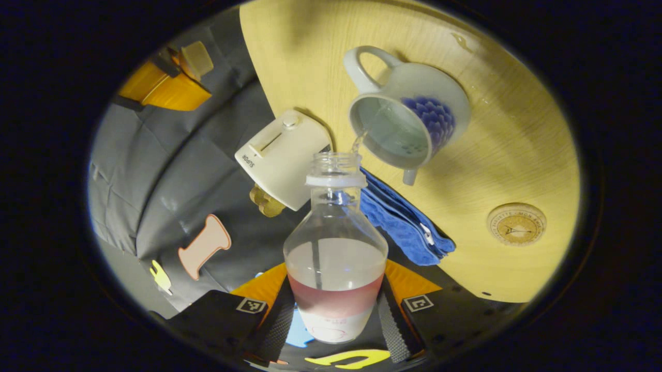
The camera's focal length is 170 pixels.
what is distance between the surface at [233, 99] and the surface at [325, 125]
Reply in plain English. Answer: The estimated distance from the surface at [325, 125] to the surface at [233, 99] is 19.0 inches.
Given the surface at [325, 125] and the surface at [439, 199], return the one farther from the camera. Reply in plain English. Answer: In this photo, of the surface at [325, 125] and the surface at [439, 199], the more distant one is the surface at [325, 125].
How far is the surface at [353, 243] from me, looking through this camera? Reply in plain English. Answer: From the lens, the surface at [353, 243] is about 3.3 inches away.
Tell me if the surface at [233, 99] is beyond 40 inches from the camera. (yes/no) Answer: no
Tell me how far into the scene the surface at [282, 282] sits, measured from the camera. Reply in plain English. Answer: The distance from the camera to the surface at [282, 282] comes out to 3.7 inches.
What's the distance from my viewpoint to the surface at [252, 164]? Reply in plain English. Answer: The camera sees the surface at [252, 164] at a depth of 10.3 inches.
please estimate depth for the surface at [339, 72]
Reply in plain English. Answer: Relative to the camera, the surface at [339, 72] sits at a depth of 6.2 inches.
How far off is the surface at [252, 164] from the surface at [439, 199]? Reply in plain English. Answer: distance from the surface at [439, 199] to the surface at [252, 164] is roughly 12.9 inches
